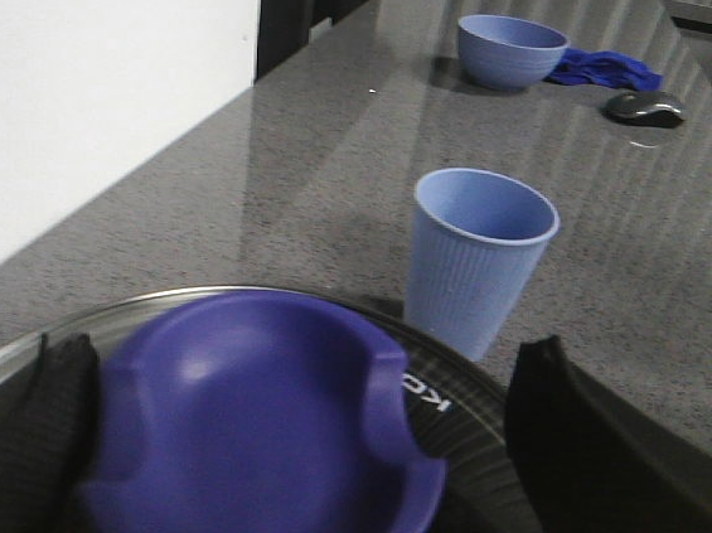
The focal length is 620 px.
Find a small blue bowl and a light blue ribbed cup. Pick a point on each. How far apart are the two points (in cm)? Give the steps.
Small blue bowl: pixel (508, 53), depth ≈ 79.5 cm
Light blue ribbed cup: pixel (475, 262), depth ≈ 34.8 cm
Difference in the image plane ≈ 27.7 cm
Depth difference = 79.5 - 34.8 = 44.7 cm
Total distance = √(difference in the image plane² + depth difference²) = √(27.7² + 44.7²) = 52.6 cm
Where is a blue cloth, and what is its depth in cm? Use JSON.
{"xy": [613, 69], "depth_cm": 92.0}
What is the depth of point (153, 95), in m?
0.552
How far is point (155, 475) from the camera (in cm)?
10.2
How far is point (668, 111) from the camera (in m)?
0.787
